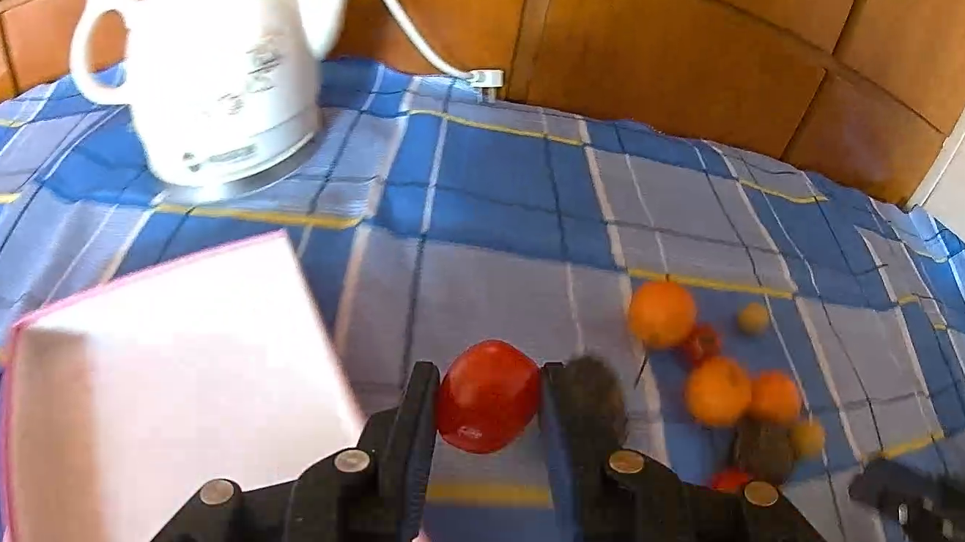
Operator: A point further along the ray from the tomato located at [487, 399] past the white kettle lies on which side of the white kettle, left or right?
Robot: left
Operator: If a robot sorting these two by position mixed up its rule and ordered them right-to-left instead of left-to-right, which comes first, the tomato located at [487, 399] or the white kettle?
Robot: the tomato
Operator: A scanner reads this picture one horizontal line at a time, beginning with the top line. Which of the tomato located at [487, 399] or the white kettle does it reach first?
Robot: the white kettle
